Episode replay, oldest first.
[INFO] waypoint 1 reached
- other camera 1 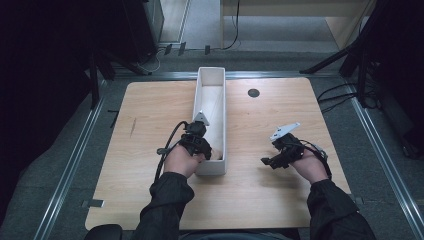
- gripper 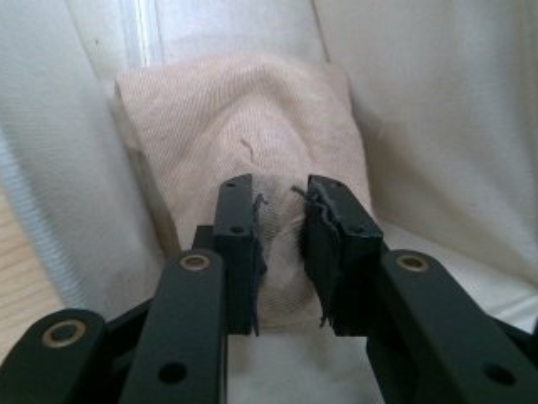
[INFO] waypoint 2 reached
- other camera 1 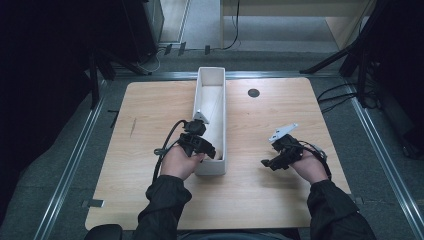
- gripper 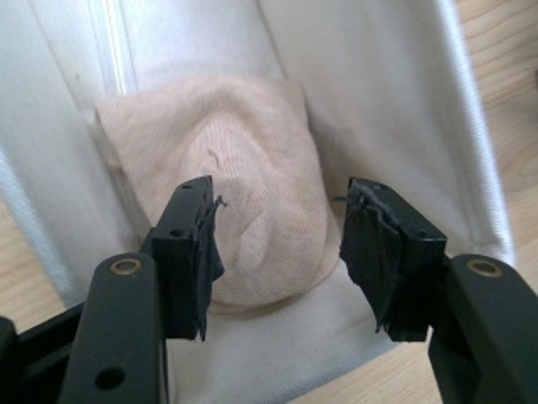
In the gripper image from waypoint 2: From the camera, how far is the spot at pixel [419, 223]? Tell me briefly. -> About 0.082 meters from the camera.
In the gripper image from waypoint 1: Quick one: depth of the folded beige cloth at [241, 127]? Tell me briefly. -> Looks like 0.103 meters.
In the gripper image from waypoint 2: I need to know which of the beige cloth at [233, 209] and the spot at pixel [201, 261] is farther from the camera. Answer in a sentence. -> It's the beige cloth at [233, 209].
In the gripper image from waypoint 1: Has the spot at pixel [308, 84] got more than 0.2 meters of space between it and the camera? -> no
